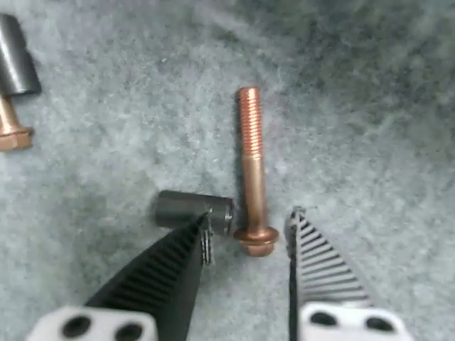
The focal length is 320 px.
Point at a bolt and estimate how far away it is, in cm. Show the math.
Position in the image: (254, 170)
Edge pixels: (255, 256), (259, 99)
Size in the image = sqrt((259 - 255)**2 + (256 - 99)**2) = 157 px
True size ~ 7.0 cm
Distance = focal length * true size / size in the image = 320 * 7.0 / 157 = 14.3 cm
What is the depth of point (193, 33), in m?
0.136
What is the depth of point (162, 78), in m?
0.145
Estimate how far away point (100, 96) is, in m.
0.153
